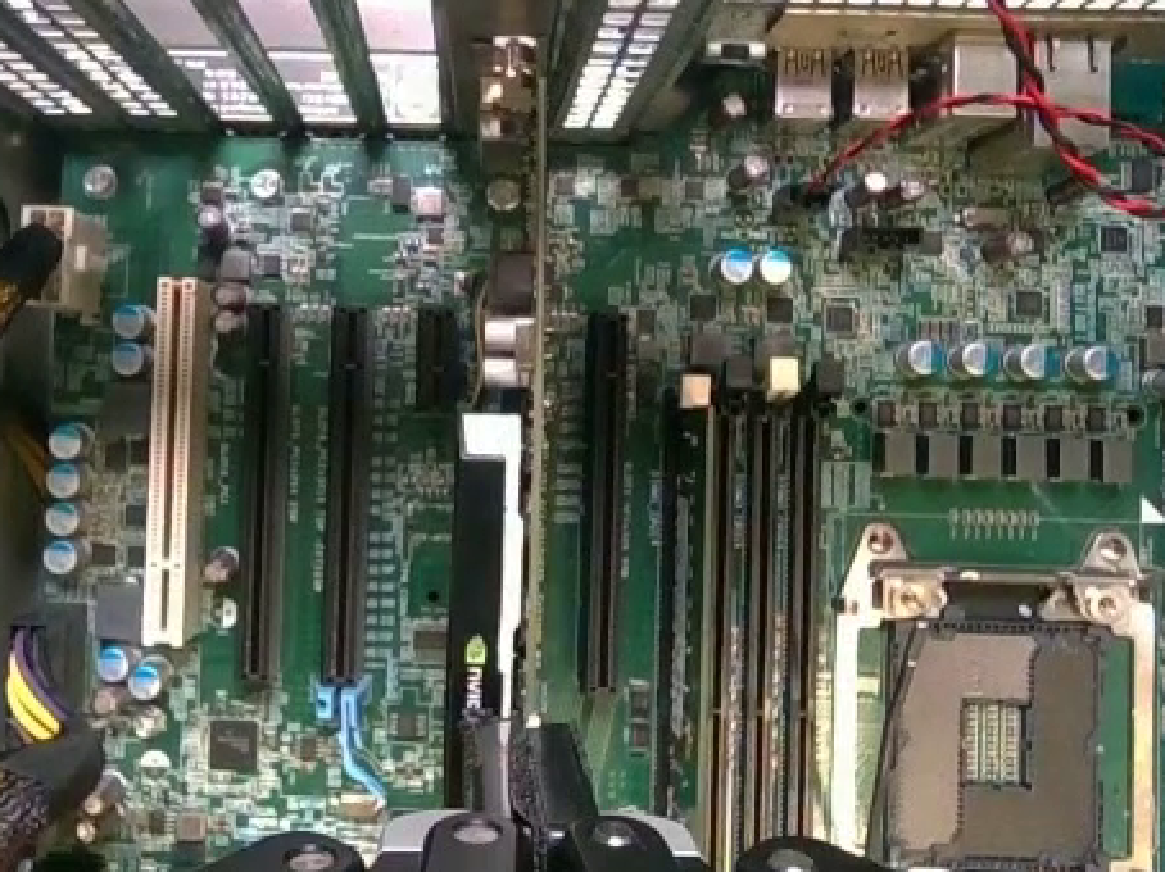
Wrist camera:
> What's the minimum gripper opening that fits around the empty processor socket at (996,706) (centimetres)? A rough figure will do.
Roughly 5 centimetres.
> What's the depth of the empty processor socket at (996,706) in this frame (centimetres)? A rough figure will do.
Its depth is about 24 centimetres.
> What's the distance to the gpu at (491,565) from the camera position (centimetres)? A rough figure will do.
Roughly 18 centimetres.
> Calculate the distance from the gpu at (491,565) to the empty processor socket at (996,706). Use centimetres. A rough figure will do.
My estimate is 14 centimetres.
